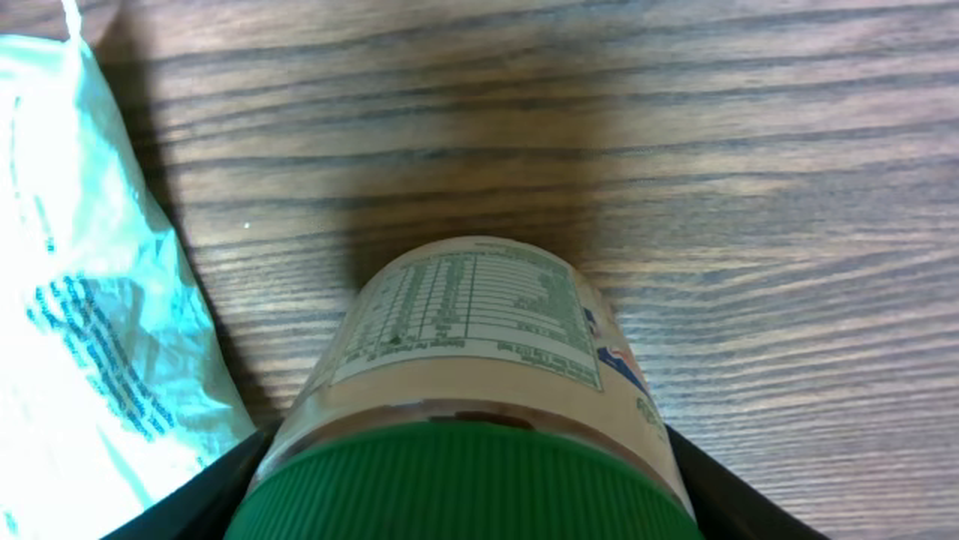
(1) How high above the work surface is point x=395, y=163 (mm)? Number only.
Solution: 0
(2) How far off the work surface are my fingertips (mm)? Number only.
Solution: 32
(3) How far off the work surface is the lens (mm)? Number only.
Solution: 104
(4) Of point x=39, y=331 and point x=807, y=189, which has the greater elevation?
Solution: point x=39, y=331
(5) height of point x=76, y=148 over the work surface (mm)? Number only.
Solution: 21
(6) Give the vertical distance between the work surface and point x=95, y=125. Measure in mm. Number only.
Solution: 17
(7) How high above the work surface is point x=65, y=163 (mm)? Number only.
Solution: 23
